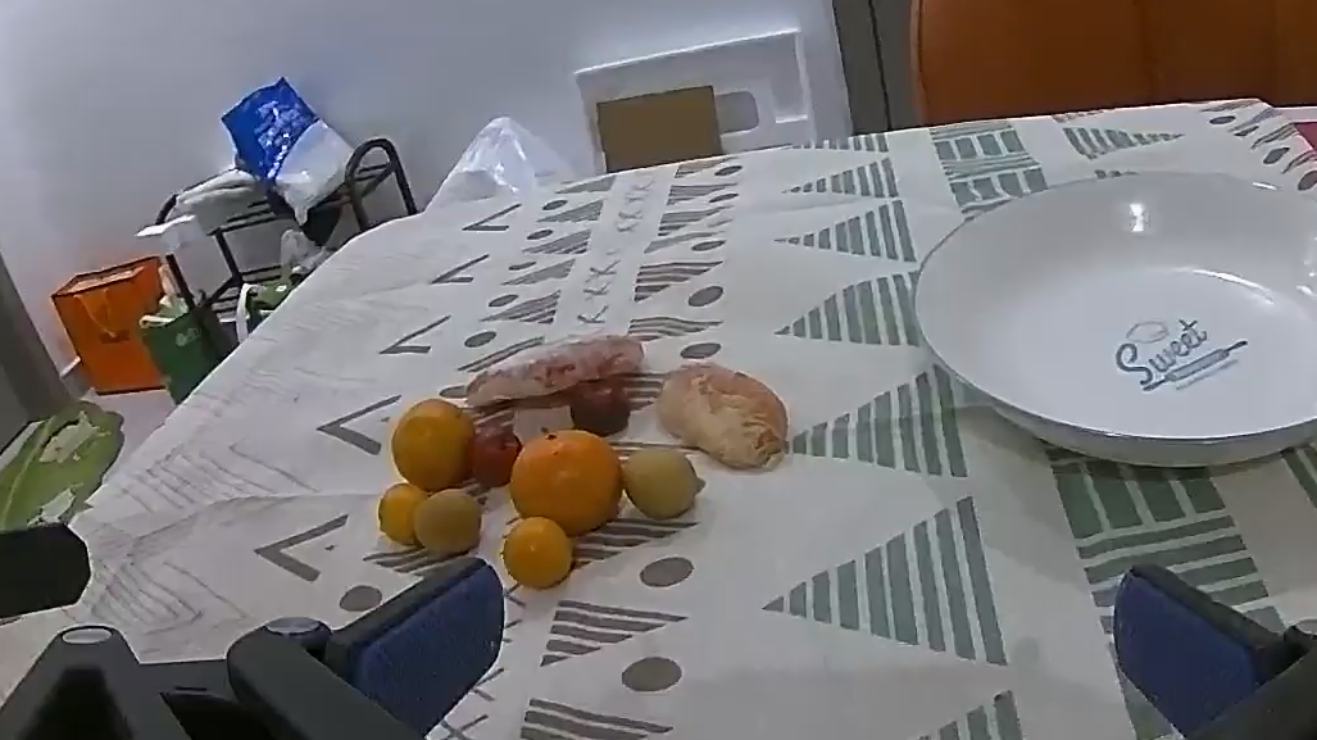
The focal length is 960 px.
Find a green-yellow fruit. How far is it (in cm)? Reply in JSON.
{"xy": [664, 485], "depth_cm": 34.3}
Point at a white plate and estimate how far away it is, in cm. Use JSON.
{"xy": [1157, 317], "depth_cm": 39.5}
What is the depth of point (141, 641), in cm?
31.7
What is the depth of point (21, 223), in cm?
211.6
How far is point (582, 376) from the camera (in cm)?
40.5
